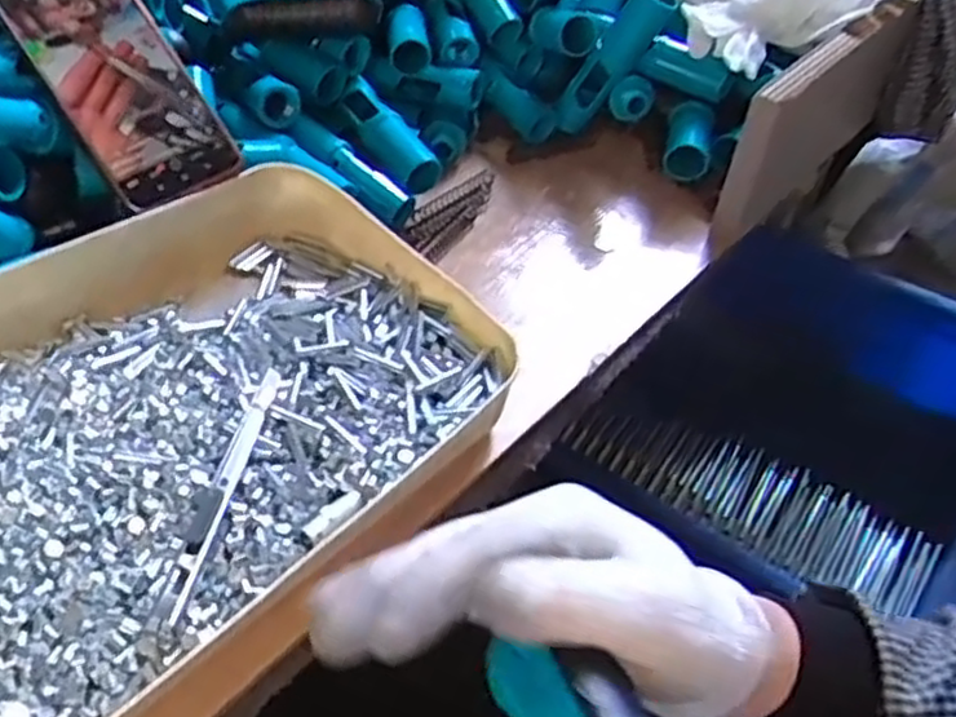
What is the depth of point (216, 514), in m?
0.376
